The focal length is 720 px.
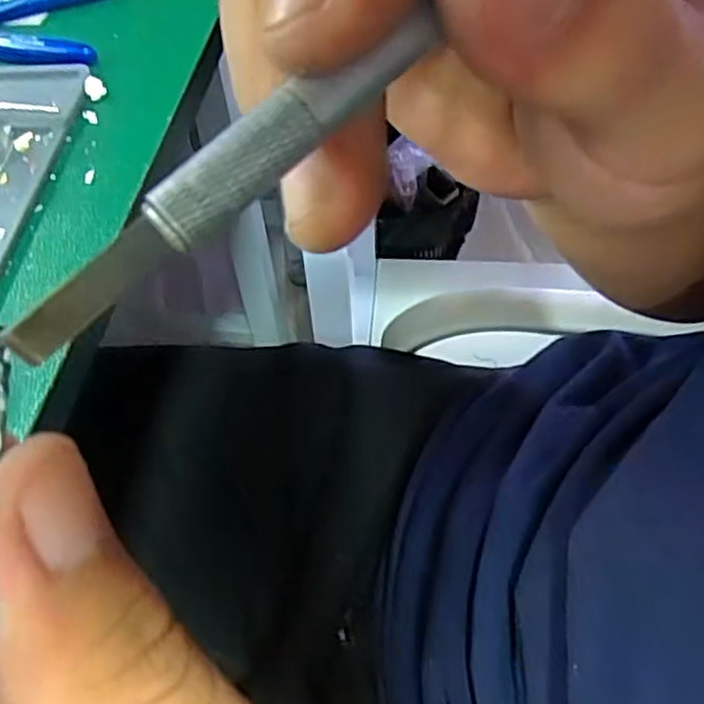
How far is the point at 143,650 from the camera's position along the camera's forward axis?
8.0cm

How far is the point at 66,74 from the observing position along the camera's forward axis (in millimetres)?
348

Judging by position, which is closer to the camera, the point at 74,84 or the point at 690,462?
the point at 690,462

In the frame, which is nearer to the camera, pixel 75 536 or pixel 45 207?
pixel 75 536

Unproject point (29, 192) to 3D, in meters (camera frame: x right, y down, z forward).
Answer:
(-0.140, -0.070, 0.303)

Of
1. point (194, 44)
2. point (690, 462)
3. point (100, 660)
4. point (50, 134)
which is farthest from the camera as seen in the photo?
point (194, 44)

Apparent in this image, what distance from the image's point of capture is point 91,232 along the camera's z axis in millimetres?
290

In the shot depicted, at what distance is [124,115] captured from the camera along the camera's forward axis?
13.30 inches

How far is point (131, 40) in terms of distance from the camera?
378mm

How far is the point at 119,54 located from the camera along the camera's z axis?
365mm

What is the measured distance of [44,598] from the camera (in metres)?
0.075

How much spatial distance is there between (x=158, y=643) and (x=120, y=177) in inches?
10.44

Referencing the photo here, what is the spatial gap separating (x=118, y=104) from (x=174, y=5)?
10.5cm

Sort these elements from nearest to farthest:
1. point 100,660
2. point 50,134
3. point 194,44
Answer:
point 100,660 < point 50,134 < point 194,44

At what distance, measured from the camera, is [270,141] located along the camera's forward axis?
0.077m

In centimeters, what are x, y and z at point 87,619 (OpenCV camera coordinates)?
(-2.8, 2.8, 7.7)

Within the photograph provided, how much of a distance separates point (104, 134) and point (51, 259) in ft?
0.261

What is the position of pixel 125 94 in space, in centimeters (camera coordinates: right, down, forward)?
(-11.4, -13.0, 34.7)

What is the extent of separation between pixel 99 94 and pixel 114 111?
1.2 centimetres

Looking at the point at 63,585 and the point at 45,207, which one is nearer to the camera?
the point at 63,585

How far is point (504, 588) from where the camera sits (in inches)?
11.96
